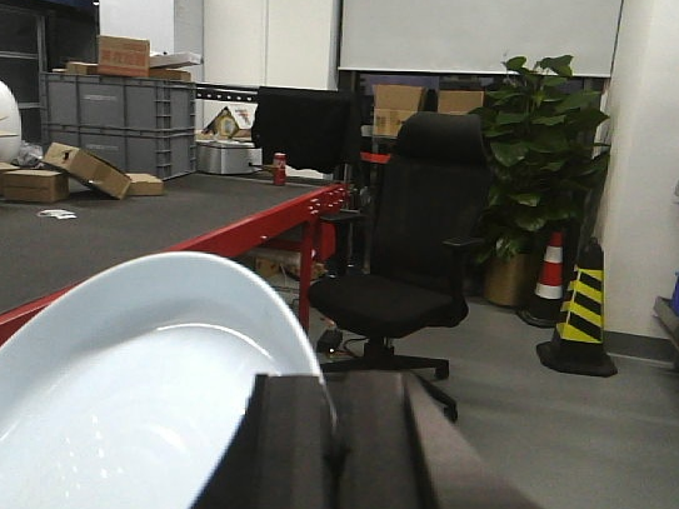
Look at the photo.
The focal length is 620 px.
please estimate depth for pixel x=120, y=125
(in metres)
About 2.61 metres
Could you work out the distance between the plain round white plate at x=106, y=418 and pixel x=236, y=437, in metres?
About 0.14 metres
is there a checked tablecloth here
No
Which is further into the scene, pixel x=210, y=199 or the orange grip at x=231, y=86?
I can't find the orange grip in this picture.
depth from camera for pixel x=612, y=300
(in metres)
About 3.01 metres
